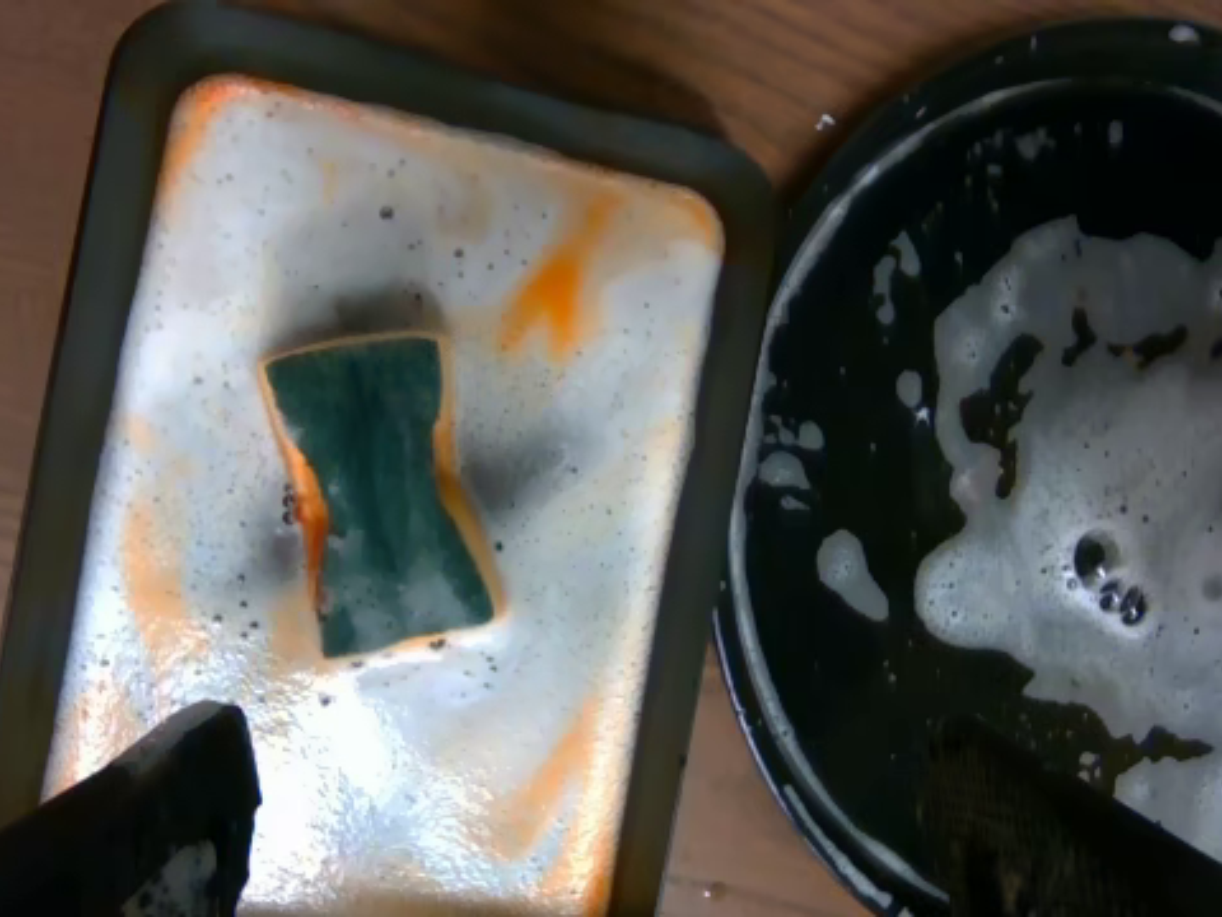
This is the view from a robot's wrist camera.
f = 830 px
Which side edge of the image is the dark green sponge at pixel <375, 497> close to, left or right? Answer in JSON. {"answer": "left"}
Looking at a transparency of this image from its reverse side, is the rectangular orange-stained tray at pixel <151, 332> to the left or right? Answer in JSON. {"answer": "right"}
